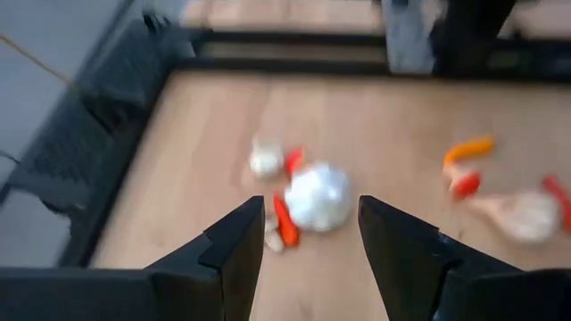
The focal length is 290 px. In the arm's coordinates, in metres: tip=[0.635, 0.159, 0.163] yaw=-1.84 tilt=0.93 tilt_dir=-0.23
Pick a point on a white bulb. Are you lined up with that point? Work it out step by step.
White bulb: pixel (318, 196)
Where the gripper would land if lowered vertically: (312, 289)
Offset right in the image ≈ 0.008 m
Offset up in the image ≈ 0.068 m
Image right, in the arm's axes = (cos(yaw), sin(yaw)) = (cos(-1.84), sin(-1.84)) = (-0.266, -0.964)
Image up, in the arm's axes = (-sin(yaw), cos(yaw)) = (0.964, -0.266)
Move = offset right * image right + offset up * image up = 0.008 * (-0.266, -0.964) + 0.068 * (0.964, -0.266) = (0.063, -0.026) m
Target = tip + move = (0.635, 0.159) + (0.063, -0.026) = (0.698, 0.133) m
Length of the move = sqrt(0.063^2 + (-0.026)^2) = 0.068 m
Lined up (within 0.02 m)? 0.068 >= 0.02, so no
